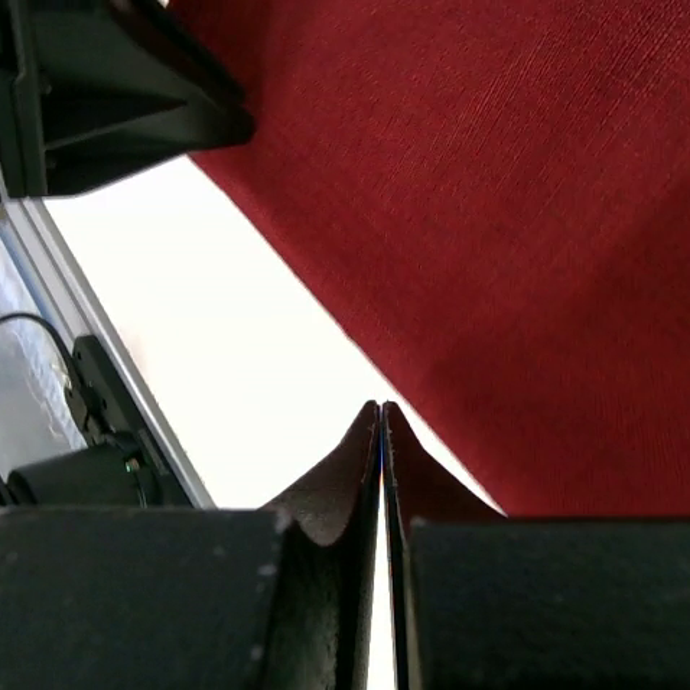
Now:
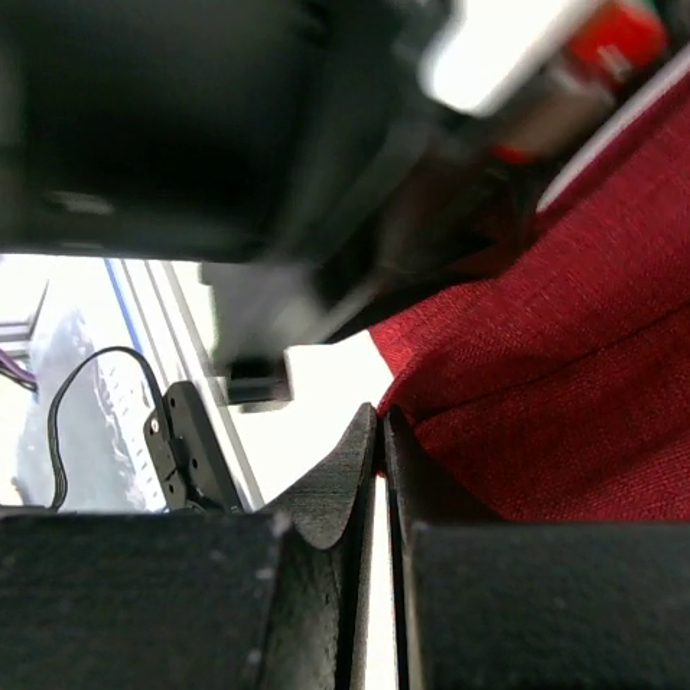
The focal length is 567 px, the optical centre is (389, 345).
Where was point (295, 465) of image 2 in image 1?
[175, 366]
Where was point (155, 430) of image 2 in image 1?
[71, 390]
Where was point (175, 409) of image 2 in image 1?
[82, 361]
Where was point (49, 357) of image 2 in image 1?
out of view
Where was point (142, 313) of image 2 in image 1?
[48, 291]
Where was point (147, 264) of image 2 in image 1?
[44, 243]
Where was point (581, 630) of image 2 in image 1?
on the gripper
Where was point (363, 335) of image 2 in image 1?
[191, 217]
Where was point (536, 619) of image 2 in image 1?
on the gripper
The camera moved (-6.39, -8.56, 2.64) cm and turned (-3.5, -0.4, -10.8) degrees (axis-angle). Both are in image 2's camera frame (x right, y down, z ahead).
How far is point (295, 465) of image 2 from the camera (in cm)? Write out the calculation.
Match in image 1: (175, 366)
Lens distortion: small
Without the rotation = (175, 366) rotated by (3.5, 0.4, 10.8) degrees = (182, 291)
Disparity in y = 291 - 465 = -174 px
Pixels from centre = 291 - 345 = -54 px
Depth = (focal length * move down - pixels from centre * move ahead) / disparity = (567 * (-8.56) - (-54) * 2.64) / (-174) = (-4853.52 - (-142.56)) / (-174) = -4710.96 / (-174) = 27.1 cm
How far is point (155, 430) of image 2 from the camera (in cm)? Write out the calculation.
Match in image 1: (71, 390)
Lens distortion: small
Without the rotation = (71, 390) rotated by (3.5, 0.4, 10.8) degrees = (77, 296)
Disparity in y = 296 - 430 = -134 px
Pixels from centre = 296 - 345 = -49 px
Depth = (focal length * move down - pixels from centre * move ahead) / disparity = (567 * (-8.56) - (-49) * 2.64) / (-134) = (-4853.52 - (-129.36)) / (-134) = -4724.16 / (-134) = 35.3 cm
